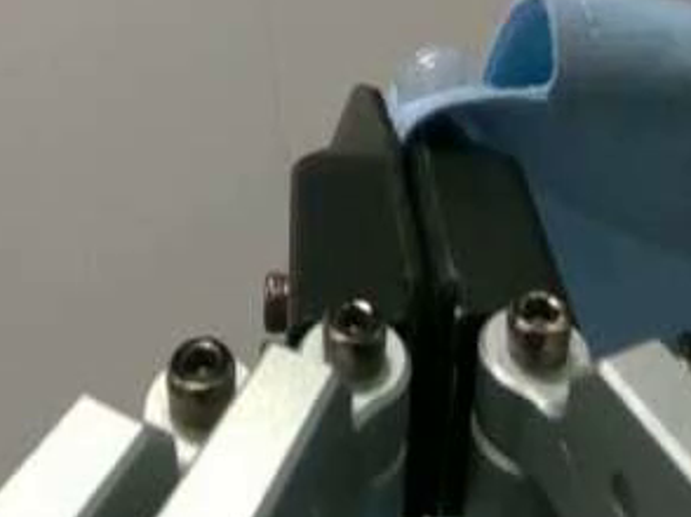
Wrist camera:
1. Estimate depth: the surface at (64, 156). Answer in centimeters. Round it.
71
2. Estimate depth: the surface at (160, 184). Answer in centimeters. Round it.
73
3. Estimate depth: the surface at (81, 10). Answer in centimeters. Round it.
73
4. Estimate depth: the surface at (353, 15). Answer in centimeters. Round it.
80
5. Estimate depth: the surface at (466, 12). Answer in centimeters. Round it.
83
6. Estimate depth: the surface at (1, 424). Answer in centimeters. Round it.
67
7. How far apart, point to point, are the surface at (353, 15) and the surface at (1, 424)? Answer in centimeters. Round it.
45
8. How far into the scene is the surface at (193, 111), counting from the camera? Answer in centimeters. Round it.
75
